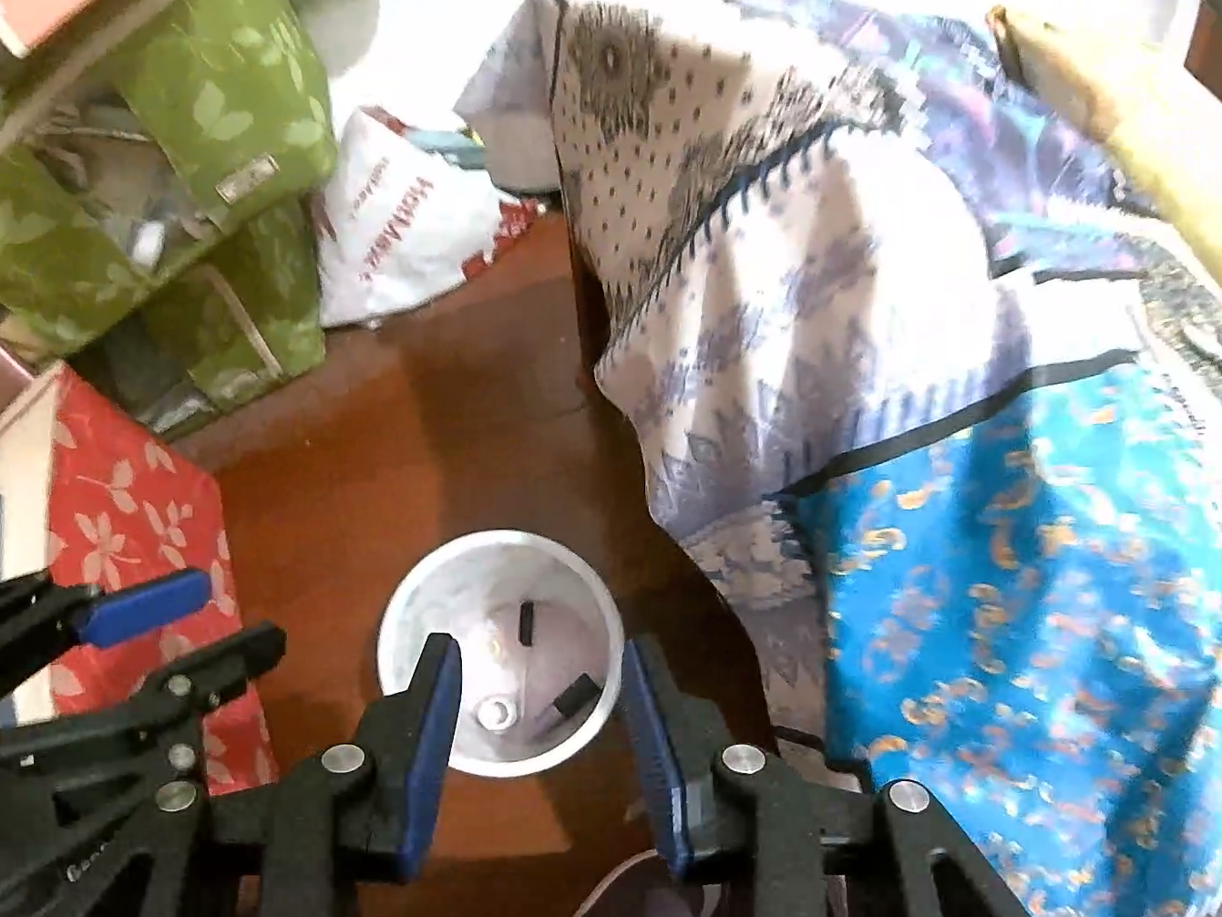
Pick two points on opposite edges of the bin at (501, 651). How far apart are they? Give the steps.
Actual size ≈ 18.6 cm
Edges: (425, 557), (589, 743)
Apparent size = √((589 − 425)² + (743 − 557)²) = 248 px
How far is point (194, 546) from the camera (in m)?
0.587
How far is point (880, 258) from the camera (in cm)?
14.5
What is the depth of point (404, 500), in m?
0.667
